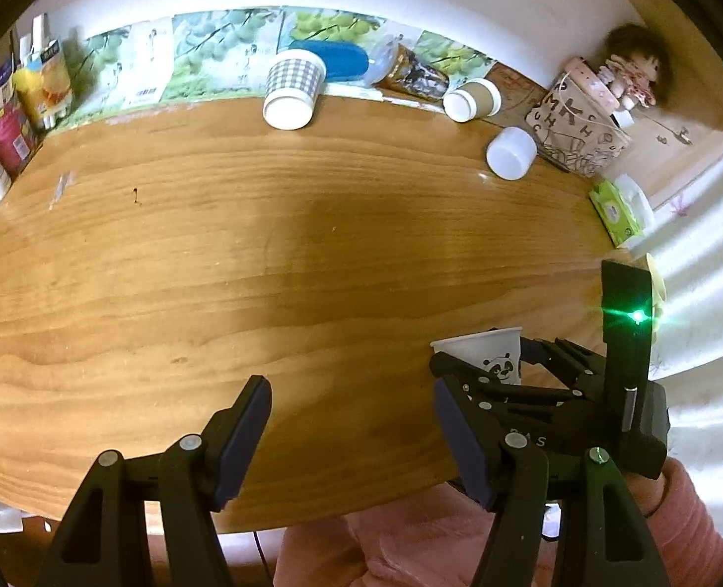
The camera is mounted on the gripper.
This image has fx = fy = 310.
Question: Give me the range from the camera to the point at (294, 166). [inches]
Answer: 10.9 inches

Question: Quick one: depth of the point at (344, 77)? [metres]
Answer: 0.353 metres

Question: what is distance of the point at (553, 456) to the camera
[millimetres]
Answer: 69 millimetres

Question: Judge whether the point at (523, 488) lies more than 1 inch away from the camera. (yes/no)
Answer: yes

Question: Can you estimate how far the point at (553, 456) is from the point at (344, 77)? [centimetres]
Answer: 46.0 centimetres

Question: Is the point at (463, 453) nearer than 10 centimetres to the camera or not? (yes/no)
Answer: yes

